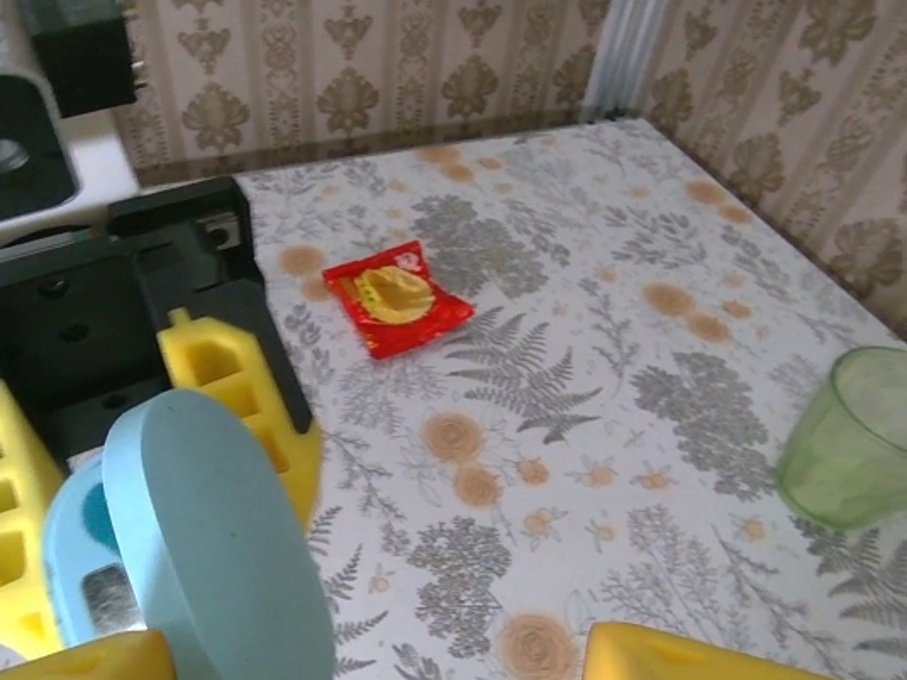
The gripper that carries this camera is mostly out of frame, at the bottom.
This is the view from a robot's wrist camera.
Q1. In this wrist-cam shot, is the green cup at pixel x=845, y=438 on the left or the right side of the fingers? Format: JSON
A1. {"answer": "right"}

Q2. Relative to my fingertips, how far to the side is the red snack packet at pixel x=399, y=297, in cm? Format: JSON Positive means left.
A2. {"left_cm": -2.4}

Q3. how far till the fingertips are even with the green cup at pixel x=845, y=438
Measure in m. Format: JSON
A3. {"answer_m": 0.245}

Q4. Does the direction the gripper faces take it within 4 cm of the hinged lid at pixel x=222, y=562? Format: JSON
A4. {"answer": true}

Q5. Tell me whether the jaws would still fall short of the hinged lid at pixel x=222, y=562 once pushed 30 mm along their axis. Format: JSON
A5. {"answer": false}

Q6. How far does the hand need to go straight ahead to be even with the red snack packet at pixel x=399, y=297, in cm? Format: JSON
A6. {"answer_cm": 42.7}

